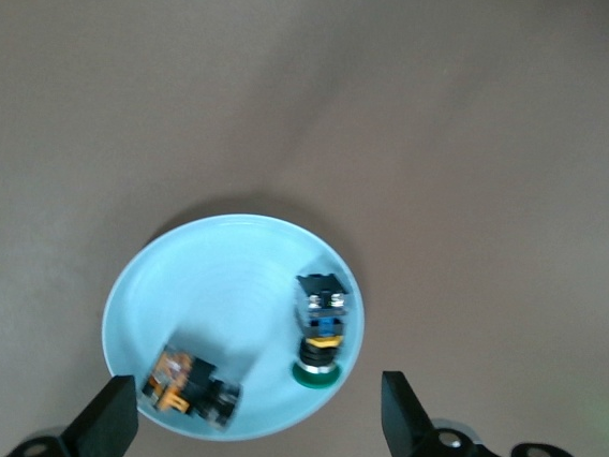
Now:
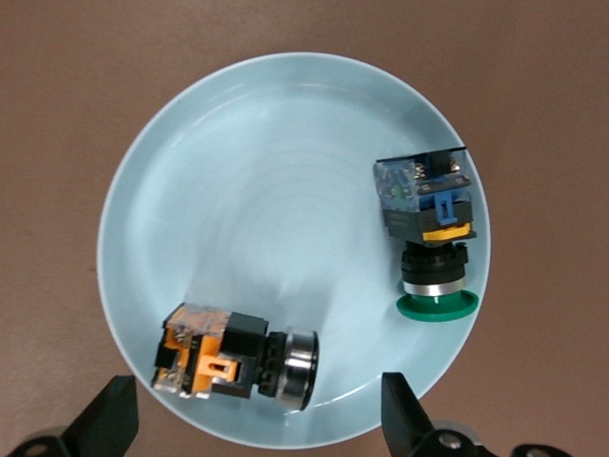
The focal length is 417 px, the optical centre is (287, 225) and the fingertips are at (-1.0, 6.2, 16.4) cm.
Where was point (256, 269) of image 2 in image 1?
[214, 335]
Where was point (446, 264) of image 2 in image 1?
[321, 356]
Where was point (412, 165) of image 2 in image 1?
[309, 298]
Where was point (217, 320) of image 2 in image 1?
[184, 367]
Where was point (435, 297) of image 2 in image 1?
[312, 373]
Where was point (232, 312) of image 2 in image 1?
[195, 358]
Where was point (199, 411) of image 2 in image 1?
[162, 417]
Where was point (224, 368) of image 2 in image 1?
[181, 404]
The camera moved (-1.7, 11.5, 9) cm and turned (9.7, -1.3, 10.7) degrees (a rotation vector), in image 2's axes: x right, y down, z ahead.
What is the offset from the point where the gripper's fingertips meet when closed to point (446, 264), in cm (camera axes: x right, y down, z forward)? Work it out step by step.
In image 1: (321, 356)
Lens distortion: small
With the camera's turn undone = (321, 356) rotated by (-9.7, 1.3, -10.7) degrees = (366, 428)
Shift in y = 428 - 264 = 164 px
Pixels from centre = 428 - 225 = 203 px
Depth = (focal length * move down - pixels from centre * move ahead) / shift = (417 * 11.5 - 203 * 9) / 164 = (4795.5 - 1827) / 164 = 2968.5 / 164 = 18.1 cm
Right of the camera = (x - centre x) * depth / focal length = (446 - 287) * 18.1 / 417 = 6.9 cm
Down from the camera = (y - centre y) * depth / focal length = (264 - 225) * 18.1 / 417 = 1.7 cm
From the fingertips = (right, down, depth) - fingertips = (6.9, 1.7, 18.1) - (-1.0, 6.2, 16.4) = (7.9, -4.5, 1.7) cm
Would closing now pinch that exact spot? no
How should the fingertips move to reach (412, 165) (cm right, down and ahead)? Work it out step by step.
In image 1: (309, 298)
Lens distortion: small
With the camera's turn undone = (309, 298) rotated by (-9.7, 1.3, -10.7) degrees = (340, 367)
Shift in y = 367 - 165 = 202 px
Pixels from centre = 367 - 225 = 142 px
Depth = (focal length * move down - pixels from centre * move ahead) / shift = (417 * 11.5 - 142 * 9) / 202 = (4795.5 - 1278) / 202 = 3517.5 / 202 = 17.4 cm
Right of the camera = (x - centre x) * depth / focal length = (412 - 287) * 17.4 / 417 = 5.2 cm
Down from the camera = (y - centre y) * depth / focal length = (165 - 225) * 17.4 / 417 = -2.5 cm
From the fingertips = (right, down, depth) - fingertips = (5.2, -2.5, 17.4) - (-1.0, 6.2, 16.4) = (6.2, -8.7, 1.0) cm
Would closing now pinch that exact spot? no
